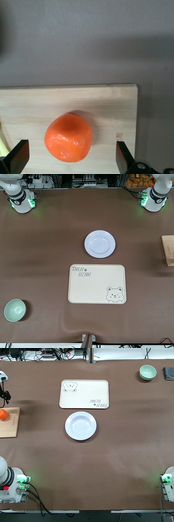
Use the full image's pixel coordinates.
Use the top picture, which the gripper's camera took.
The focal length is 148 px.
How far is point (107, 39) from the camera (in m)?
0.216
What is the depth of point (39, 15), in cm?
22.0
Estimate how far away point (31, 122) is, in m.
0.280
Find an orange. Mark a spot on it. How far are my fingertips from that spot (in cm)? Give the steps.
Where the fingertips would meet: at (72, 149), depth: about 16.4 cm
Orange: at (68, 137), depth: about 20.7 cm
Ahead = object depth - fingertip depth = 20.7 - 16.4 = 4.3 cm
Right of the fingertips: about -0.9 cm
Down from the fingertips: about 0.0 cm
Total distance = sqrt(ahead^2 + right^2 + down^2) = sqrt(4.3^2 + (-0.9)^2 + 0.0^2) = 4.4 cm
